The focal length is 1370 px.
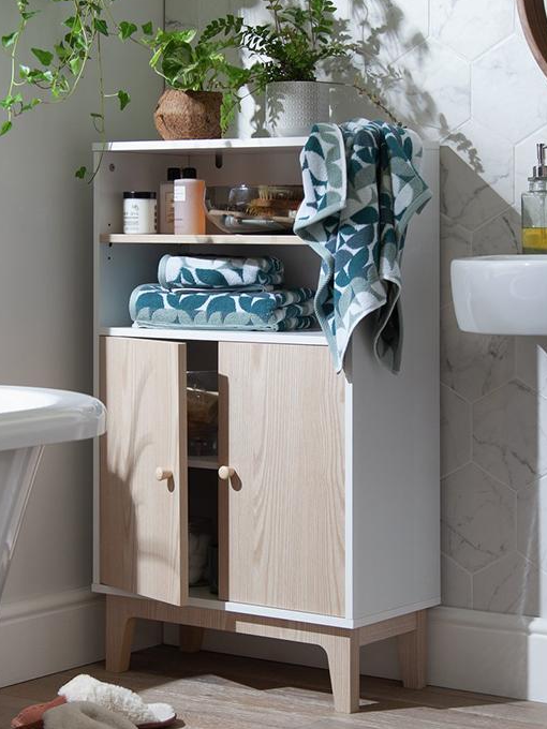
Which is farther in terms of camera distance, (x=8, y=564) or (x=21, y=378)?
(x=21, y=378)

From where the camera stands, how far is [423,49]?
10.2 feet

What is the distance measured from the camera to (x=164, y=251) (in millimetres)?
3454

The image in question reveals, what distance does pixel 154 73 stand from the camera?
3.50 meters

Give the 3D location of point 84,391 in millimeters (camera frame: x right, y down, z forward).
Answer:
(-461, 67, 3328)

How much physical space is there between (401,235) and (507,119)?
0.42m

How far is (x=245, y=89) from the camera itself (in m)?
3.38

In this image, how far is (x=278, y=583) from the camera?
293 centimetres

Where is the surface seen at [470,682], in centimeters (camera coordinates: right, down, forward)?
(44, 71, 306)

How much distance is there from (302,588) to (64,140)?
47.3 inches

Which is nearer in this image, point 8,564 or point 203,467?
point 8,564

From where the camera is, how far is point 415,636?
306 cm

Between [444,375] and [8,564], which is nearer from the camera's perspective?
[8,564]

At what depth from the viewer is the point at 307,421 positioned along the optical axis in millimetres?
2884

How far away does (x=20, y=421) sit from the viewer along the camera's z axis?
6.37 feet

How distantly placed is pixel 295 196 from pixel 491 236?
1.46 feet

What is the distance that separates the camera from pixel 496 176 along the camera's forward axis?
3.02 m

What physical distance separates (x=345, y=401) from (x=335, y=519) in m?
0.25

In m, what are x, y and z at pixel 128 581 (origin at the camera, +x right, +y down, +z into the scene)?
(-0.33, 0.50, 3.11)

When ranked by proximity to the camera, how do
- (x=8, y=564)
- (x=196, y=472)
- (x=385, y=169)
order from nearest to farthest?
1. (x=8, y=564)
2. (x=385, y=169)
3. (x=196, y=472)

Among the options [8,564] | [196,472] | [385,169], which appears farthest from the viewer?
[196,472]

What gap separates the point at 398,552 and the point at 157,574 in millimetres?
539

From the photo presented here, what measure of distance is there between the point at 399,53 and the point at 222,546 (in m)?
1.19
